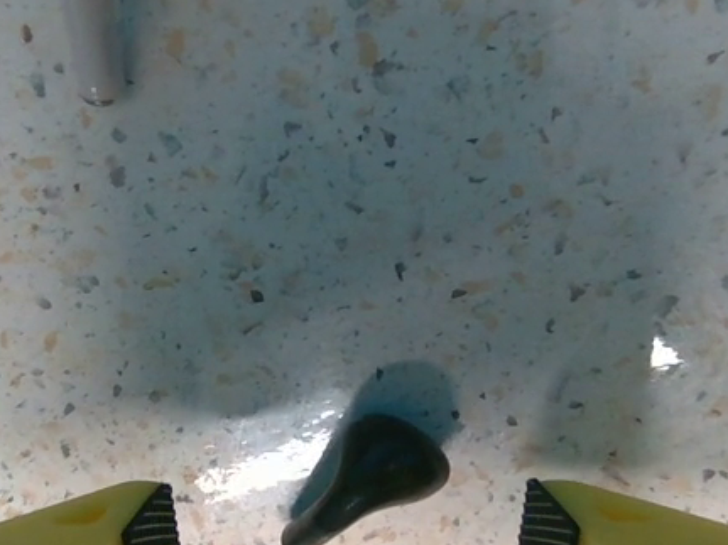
how far is it pixel (451, 451) to pixel (240, 318)
I need it in m. -> They're about 0.039 meters apart.
What is the depth value of pixel (384, 491), in m? -> Depth: 0.096 meters.
Find the distance between pixel (684, 10) and the camera. I need it in m. -> Somewhere near 0.082 meters.
Pixel (240, 318) — depth, in m? -> Depth: 0.101 meters.
What's the range from the camera to pixel (114, 54), in m? -> It's about 0.085 meters away.
